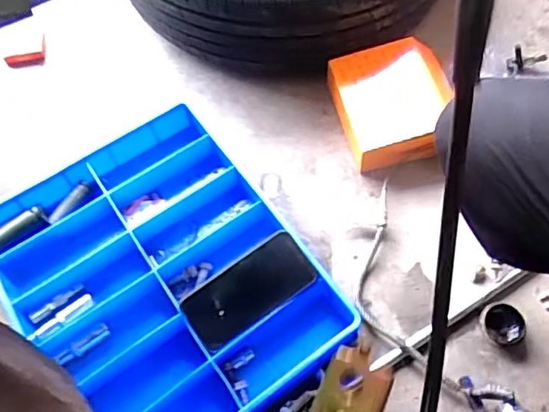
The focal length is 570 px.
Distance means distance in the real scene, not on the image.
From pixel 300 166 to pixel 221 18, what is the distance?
250mm

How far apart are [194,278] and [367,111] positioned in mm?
463

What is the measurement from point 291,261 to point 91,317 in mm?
264

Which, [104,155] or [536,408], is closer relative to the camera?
[536,408]

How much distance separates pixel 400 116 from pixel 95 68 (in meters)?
0.576

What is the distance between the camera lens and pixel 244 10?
82.4cm

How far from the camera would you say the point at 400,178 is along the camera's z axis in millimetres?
852

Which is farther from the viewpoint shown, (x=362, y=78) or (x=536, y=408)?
(x=362, y=78)

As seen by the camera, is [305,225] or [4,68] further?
[4,68]

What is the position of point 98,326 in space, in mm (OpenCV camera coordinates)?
(-221, 152, 755)

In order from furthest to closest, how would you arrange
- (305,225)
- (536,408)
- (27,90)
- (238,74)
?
(27,90)
(238,74)
(305,225)
(536,408)

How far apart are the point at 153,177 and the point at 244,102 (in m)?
0.199

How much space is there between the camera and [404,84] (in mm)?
1014

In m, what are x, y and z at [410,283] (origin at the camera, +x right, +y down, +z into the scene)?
(0.187, 0.106, 0.776)

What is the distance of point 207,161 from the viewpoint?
2.838ft

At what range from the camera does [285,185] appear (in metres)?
0.868

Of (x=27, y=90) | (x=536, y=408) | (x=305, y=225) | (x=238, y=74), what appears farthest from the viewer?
(x=27, y=90)

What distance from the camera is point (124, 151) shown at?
2.871 ft

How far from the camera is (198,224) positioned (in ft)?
2.723

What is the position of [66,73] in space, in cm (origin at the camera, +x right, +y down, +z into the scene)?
(-37.8, -24.2, 107.2)

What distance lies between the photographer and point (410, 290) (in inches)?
30.39

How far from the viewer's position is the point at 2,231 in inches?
31.48

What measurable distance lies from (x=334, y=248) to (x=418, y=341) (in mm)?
173
